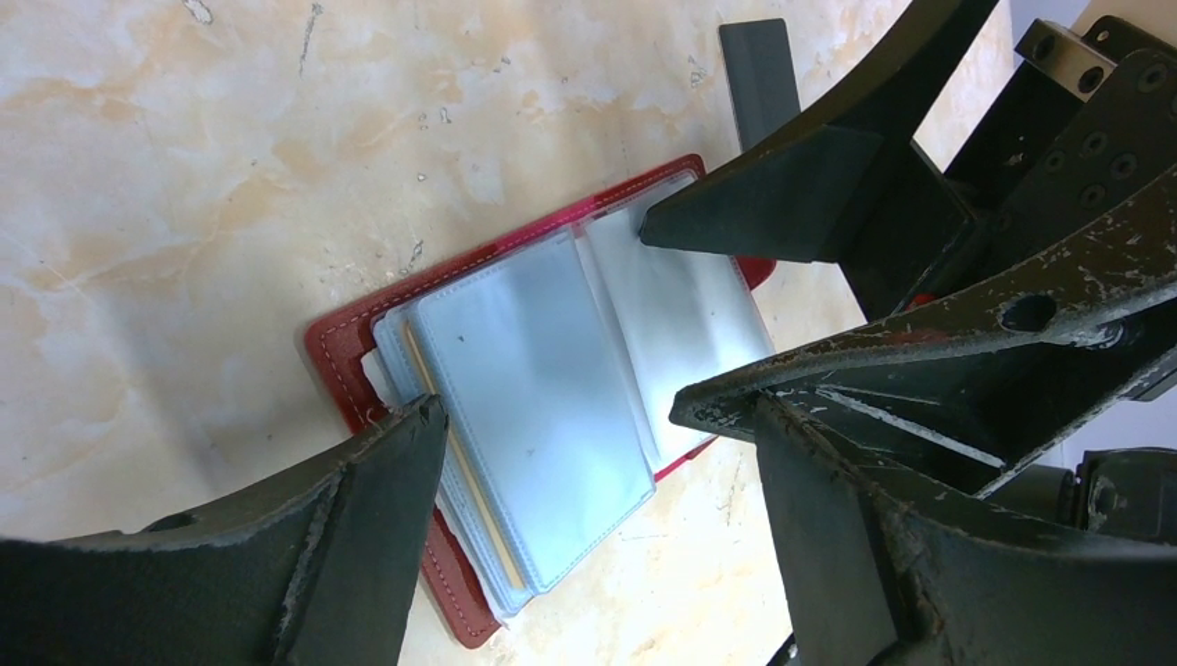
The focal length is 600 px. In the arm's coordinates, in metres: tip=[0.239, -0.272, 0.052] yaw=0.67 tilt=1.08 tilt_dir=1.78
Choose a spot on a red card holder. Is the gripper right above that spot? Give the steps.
Red card holder: pixel (340, 340)
Where the gripper would land: (537, 404)
Gap right in the picture ≈ -0.050 m
Gap up in the picture ≈ 0.017 m
Picture right, in the arm's axes = (cos(yaw), sin(yaw)) = (cos(0.67), sin(0.67)) = (0.784, 0.621)
Picture up, in the arm's axes = (-sin(yaw), cos(yaw)) = (-0.621, 0.784)
Move = gap right * picture right + gap up * picture up = -0.050 * (0.784, 0.621) + 0.017 * (-0.621, 0.784) = (-0.050, -0.018) m
Target = tip + move = (0.239, -0.272) + (-0.050, -0.018) = (0.189, -0.290) m
Length of the move = sqrt((-0.050)^2 + (-0.018)^2) = 0.053 m
Lined up (within 0.02 m)? 0.053 >= 0.02, so no
